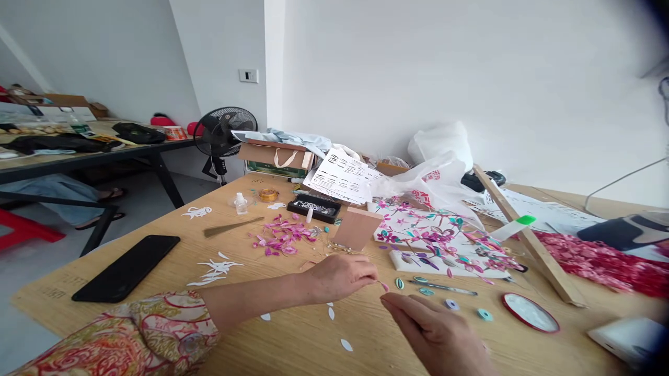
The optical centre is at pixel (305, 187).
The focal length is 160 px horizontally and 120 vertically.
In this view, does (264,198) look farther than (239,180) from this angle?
No

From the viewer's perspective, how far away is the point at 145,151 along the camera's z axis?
3.306ft

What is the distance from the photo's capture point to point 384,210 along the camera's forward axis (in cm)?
55.4

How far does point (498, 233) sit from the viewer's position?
0.490 meters

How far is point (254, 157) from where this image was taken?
2.378 feet

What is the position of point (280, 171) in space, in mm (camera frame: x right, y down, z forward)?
(-117, -100, 766)

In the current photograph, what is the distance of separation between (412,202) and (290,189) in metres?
0.491

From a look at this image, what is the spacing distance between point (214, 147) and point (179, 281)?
41.55 inches

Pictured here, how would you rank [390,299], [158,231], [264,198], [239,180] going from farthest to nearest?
[239,180]
[264,198]
[158,231]
[390,299]

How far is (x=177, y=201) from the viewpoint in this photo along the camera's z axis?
1.261 m

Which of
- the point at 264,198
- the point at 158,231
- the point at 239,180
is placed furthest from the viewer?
the point at 239,180

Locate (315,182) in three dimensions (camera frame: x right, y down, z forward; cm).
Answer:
(3.5, -2.4, 59.5)

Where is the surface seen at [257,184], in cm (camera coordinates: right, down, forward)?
(-20.0, -1.5, 68.8)

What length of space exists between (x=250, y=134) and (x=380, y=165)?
612 mm

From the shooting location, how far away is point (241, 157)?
29.65 inches

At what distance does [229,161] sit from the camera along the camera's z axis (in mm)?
1188

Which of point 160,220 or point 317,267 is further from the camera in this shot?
point 160,220

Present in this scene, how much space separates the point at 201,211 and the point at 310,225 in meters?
0.340

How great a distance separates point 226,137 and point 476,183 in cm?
138.8

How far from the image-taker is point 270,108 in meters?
0.993

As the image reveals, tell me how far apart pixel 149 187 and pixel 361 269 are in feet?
6.953

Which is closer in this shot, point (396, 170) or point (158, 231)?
point (158, 231)

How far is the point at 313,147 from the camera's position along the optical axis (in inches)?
25.80
